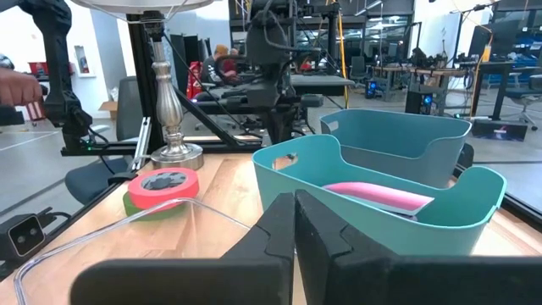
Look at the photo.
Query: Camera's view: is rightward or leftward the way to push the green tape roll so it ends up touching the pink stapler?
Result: Rightward.
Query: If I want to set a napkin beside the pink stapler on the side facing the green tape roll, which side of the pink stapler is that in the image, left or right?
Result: Left.
